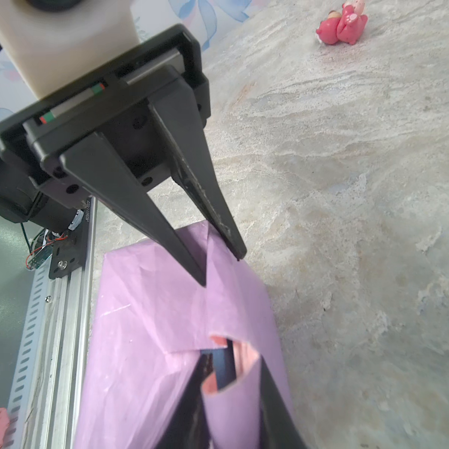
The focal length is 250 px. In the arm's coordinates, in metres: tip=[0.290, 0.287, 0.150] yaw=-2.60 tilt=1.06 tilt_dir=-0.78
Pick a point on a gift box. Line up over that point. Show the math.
Gift box: at (225, 365)
Spot straight below the gripper: (228, 368)
Gap right in the picture ≈ 0.002 m
Gap up in the picture ≈ 0.000 m
Picture right, in the arm's axes = (cos(yaw), sin(yaw)) = (cos(-2.60), sin(-2.60)) = (-0.857, -0.516)
Picture up, in the arm's axes = (-sin(yaw), cos(yaw)) = (0.516, -0.857)
Move = gap right · picture right + gap up · picture up = 0.002 · (-0.857, -0.516) + 0.000 · (0.516, -0.857) = (-0.002, -0.001) m
Target = tip + move = (0.290, 0.287) + (-0.002, -0.001) = (0.288, 0.286) m
Length of the move = √((-0.002)² + (-0.001)²) = 0.002 m
Lined up before the move (within 0.02 m)? 0.002 < 0.02, so yes
